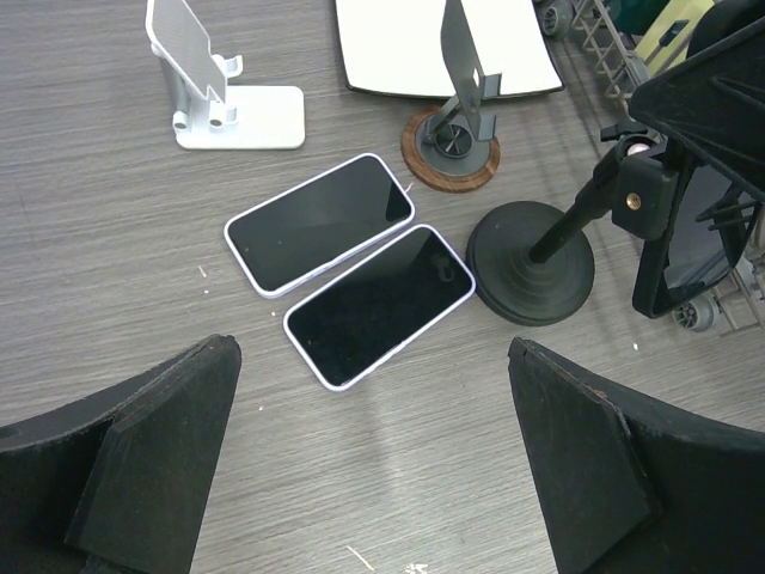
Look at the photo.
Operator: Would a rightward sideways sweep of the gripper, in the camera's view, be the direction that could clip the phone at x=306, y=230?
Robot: no
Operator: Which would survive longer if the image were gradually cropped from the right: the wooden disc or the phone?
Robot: the phone
